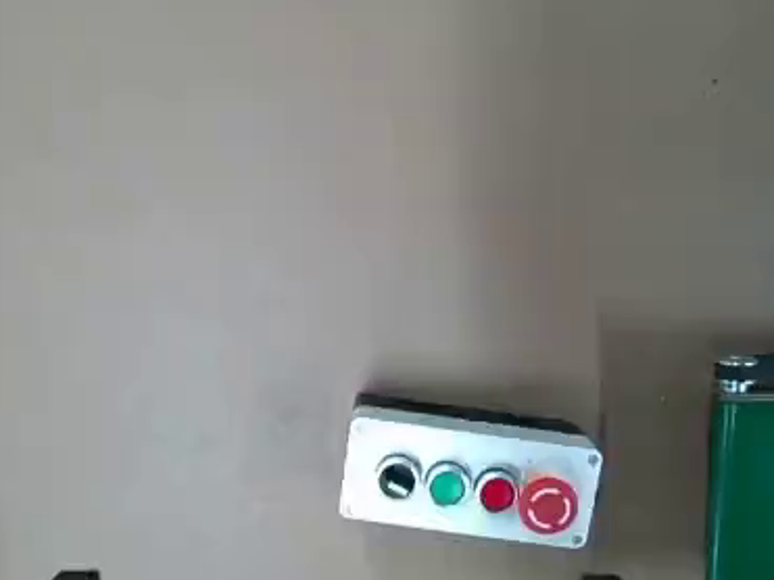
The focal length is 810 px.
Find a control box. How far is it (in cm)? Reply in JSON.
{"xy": [462, 470], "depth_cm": 53.6}
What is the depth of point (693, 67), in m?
0.565
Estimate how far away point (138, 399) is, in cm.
60.2
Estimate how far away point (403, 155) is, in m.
0.574
